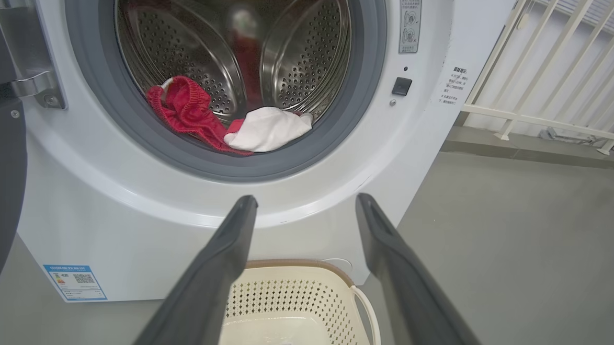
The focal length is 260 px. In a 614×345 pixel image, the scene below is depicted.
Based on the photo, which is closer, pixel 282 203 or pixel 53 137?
pixel 53 137

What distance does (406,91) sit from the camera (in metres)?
0.324

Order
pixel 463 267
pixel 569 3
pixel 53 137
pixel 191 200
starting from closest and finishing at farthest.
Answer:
pixel 53 137 → pixel 191 200 → pixel 463 267 → pixel 569 3

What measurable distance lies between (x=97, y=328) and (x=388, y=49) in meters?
0.639

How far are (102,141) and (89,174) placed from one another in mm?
48

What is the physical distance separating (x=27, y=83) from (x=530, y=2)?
5.274 feet

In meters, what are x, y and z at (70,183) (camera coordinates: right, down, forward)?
(-0.286, 0.014, 0.295)

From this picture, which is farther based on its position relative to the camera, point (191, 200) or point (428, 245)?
point (428, 245)

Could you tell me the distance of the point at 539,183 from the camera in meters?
1.135

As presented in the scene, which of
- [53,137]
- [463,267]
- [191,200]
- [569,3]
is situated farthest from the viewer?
[569,3]

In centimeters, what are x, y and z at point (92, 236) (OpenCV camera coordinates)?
(-30.6, 9.2, 35.4)

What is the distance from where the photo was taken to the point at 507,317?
605 mm

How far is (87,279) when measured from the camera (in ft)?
1.343

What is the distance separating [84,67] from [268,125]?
0.222 meters

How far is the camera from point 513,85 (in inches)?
48.33

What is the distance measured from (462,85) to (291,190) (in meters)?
0.271

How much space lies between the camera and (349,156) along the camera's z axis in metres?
0.373

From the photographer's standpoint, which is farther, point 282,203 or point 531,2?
point 531,2

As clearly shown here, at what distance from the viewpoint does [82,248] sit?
0.364 m

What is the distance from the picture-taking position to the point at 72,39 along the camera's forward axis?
222 mm

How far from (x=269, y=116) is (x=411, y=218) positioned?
2.082ft

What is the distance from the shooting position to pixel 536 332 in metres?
0.583

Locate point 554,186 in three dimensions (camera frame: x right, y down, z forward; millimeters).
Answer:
(1137, 65, 1146)
